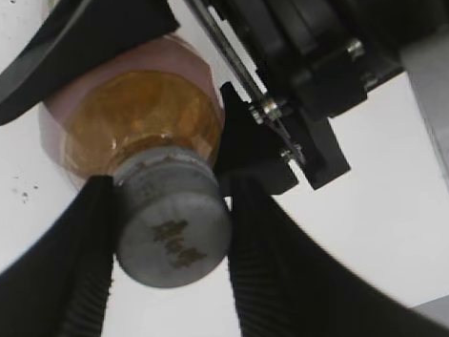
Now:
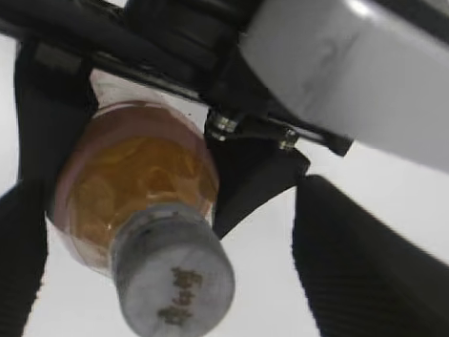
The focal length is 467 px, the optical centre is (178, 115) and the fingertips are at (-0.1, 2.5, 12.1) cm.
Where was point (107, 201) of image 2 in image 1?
[118, 122]
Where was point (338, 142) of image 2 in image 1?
[319, 175]
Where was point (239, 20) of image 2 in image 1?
[355, 25]
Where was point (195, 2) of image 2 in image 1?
out of view
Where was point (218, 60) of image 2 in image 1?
[315, 49]
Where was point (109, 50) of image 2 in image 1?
out of view
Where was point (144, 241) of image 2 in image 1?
[161, 178]
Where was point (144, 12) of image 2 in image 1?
out of view
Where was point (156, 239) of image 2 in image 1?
[174, 181]
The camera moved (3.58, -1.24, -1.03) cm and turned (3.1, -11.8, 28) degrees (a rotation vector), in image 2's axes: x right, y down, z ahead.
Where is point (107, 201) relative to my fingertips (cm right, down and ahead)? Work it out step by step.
Match in image 1: (118, 122)
Lens distortion: small
Corrected for the turn = (118, 122) rotated by (-3.1, 11.8, -28) degrees = (227, 151)
Shift in x = 227 - 107 = 120 px
Pixels from centre = 227 - 178 = 49 px
Depth = (focal length * move right - pixels from centre * move ahead) / shift = (467 * 3.58 - 49 * (-1.03)) / 120 = (1671.86 - (-50.47)) / 120 = 1722.33 / 120 = 14.4 cm
Right of the camera = (x - centre x) * depth / focal length = (107 - 178) * 14.4 / 467 = -2.2 cm
Down from the camera = (y - centre y) * depth / focal length = (201 - 115) * 14.4 / 467 = 2.7 cm
From the fingertips = (right, down, depth) - fingertips = (-2.2, 2.7, 14.4) - (-0.1, 2.5, 12.1) = (-2.1, 0.2, 2.3) cm
Between the fingers? no
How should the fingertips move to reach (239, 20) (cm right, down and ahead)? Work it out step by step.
Match in image 1: (355, 25)
Lens distortion: small
Corrected for the turn = (355, 25) rotated by (-3.1, 11.8, -28) degrees = (403, -59)
Shift in x = 403 - 239 = 164 px
Pixels from centre = 403 - 178 = 225 px
Depth = (focal length * move right - pixels from centre * move ahead) / shift = (467 * 3.58 - 225 * (-1.03)) / 164 = (1671.86 - (-231.75)) / 164 = 1903.61 / 164 = 11.6 cm
Right of the camera = (x - centre x) * depth / focal length = (239 - 178) * 11.6 / 467 = 1.5 cm
Down from the camera = (y - centre y) * depth / focal length = (20 - 115) * 11.6 / 467 = -2.4 cm
From the fingertips = (right, down, depth) - fingertips = (1.5, -2.4, 11.6) - (-0.1, 2.5, 12.1) = (1.6, -4.9, -0.5) cm
Between the fingers? no
